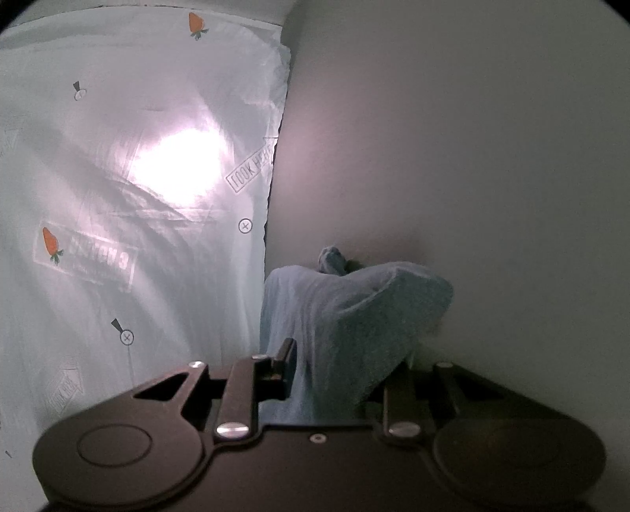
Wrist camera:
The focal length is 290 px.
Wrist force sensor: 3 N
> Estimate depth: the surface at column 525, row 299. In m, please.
The surface at column 525, row 299 sits about 0.157 m away.
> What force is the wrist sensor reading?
The wrist sensor is reading 3 N.
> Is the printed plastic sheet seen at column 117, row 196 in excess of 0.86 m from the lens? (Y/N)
N
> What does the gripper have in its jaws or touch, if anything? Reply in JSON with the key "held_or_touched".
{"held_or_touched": "blue-grey cloth"}
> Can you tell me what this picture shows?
A dark two-jawed gripper is at a bunched piece of blue-grey cloth on a plain grey surface, next to a shiny pale sheet printed with carrots and other small designs.
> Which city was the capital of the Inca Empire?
The capital of the Inca Empire was Cusco.
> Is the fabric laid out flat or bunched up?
Bunched up
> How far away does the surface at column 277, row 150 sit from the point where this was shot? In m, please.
That's 0.523 m.
